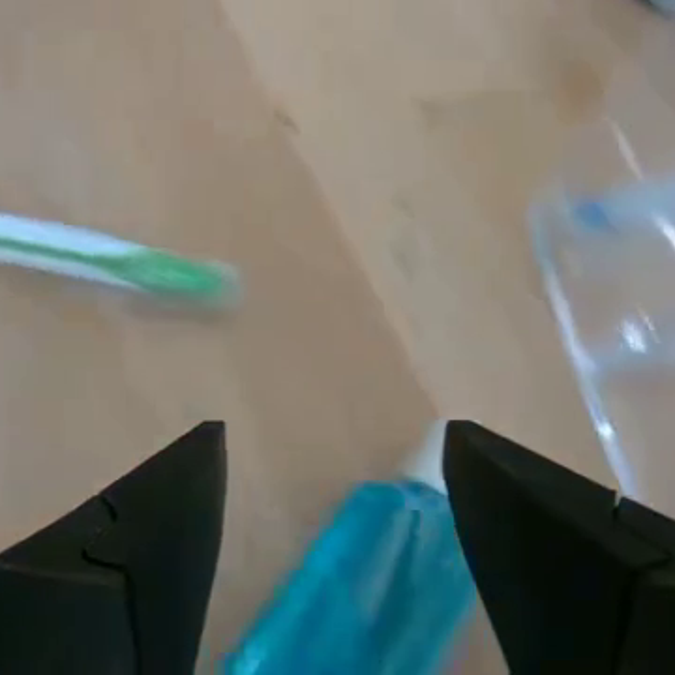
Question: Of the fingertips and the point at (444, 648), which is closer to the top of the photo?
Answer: The fingertips.

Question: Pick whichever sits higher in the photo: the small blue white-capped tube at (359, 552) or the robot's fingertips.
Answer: The robot's fingertips.

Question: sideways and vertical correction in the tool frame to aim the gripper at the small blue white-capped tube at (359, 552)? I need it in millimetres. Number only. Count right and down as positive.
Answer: [8, 38]

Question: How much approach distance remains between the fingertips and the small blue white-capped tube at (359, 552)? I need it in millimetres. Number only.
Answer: 16

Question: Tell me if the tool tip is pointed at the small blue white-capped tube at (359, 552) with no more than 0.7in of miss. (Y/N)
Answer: N.

